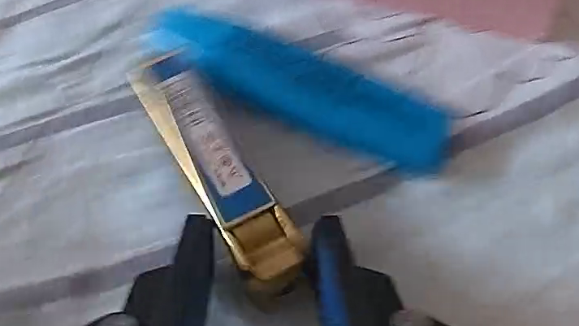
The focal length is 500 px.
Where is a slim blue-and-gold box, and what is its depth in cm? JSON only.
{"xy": [221, 176], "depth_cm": 11.6}
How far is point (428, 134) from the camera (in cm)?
12.9
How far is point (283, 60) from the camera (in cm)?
14.9
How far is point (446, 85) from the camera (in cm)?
15.2
